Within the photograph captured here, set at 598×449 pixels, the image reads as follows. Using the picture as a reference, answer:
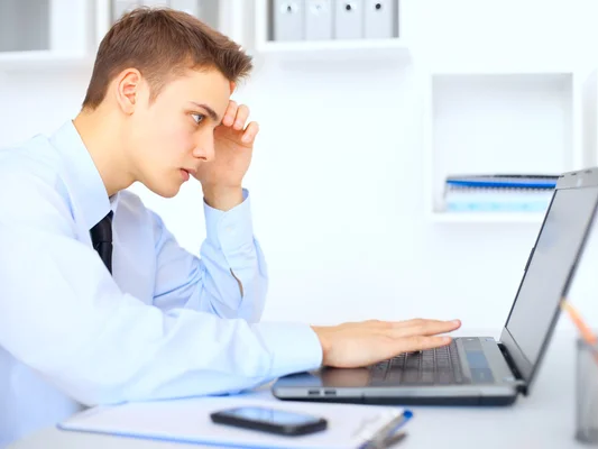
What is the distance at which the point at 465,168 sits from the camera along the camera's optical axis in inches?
92.6

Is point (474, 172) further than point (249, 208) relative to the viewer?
Yes

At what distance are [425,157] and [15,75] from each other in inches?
52.6

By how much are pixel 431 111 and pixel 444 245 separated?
45 centimetres

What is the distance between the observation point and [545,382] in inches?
46.0

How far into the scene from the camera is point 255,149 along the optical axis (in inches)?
96.1

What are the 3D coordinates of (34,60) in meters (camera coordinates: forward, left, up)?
(2.27, 0.75, 0.47)

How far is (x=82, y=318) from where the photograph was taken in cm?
102

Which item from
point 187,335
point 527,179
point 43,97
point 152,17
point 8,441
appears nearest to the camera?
point 187,335

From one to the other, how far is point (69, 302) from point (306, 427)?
0.37 meters

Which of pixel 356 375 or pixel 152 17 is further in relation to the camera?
pixel 152 17

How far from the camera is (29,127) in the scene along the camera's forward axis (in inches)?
99.4

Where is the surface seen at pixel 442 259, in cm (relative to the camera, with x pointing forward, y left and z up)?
(238, -43, -11)

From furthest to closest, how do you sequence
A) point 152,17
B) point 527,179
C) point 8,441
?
point 527,179 > point 152,17 > point 8,441

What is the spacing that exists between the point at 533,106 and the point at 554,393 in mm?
1399

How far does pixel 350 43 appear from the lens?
84.4 inches

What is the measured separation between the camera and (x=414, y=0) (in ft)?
7.73

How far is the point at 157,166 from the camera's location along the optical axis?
154 cm

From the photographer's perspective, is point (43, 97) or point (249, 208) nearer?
point (249, 208)

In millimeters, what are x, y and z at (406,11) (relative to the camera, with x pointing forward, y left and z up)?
(2341, -316, 624)

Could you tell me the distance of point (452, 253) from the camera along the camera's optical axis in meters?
2.38

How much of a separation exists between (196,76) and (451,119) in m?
1.03

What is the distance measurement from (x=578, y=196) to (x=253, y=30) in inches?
58.8
